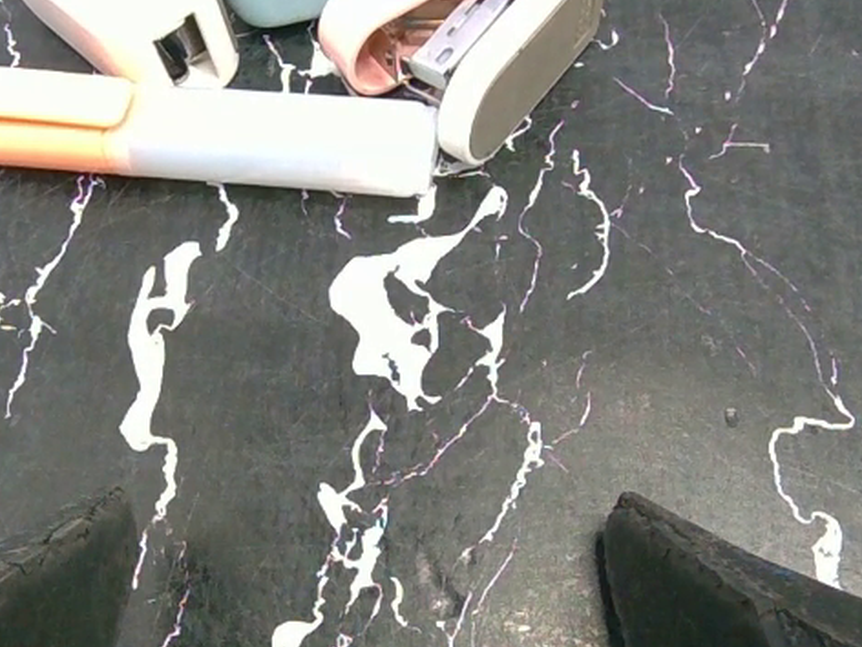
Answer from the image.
Operator: To end up at the highlighter at (x=196, y=137), should the stapler at (x=483, y=42) be nudged left or right? Answer in JSON.
Robot: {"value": "left"}
Operator: Is a 20 cm forward movement of the gripper going to overshoot the highlighter at (x=196, y=137) with the fingertips? Answer in JSON.
Robot: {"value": true}
